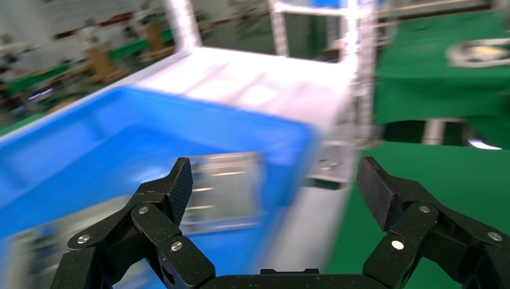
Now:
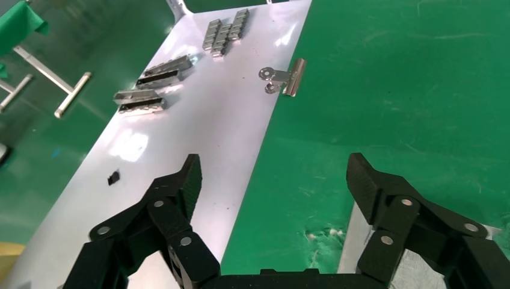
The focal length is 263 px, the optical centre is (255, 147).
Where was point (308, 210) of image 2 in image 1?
out of view
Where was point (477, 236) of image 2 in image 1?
on the gripper
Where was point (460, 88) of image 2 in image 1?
out of view
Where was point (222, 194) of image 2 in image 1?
out of view
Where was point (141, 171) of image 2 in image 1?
out of view
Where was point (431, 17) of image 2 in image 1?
[437, 272]
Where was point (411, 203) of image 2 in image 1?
on the gripper
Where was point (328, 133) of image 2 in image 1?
out of view
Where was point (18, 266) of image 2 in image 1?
out of view
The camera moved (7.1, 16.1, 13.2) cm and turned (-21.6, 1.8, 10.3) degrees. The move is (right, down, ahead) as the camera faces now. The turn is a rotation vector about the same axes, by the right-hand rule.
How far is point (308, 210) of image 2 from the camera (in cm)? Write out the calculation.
Match in image 1: out of view, so can't triangulate
Depth by eye ≈ 27.1 cm
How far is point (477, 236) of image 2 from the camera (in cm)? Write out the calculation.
Match in image 1: it moves with the camera, so can't triangulate
Depth by eye ≈ 9.2 cm
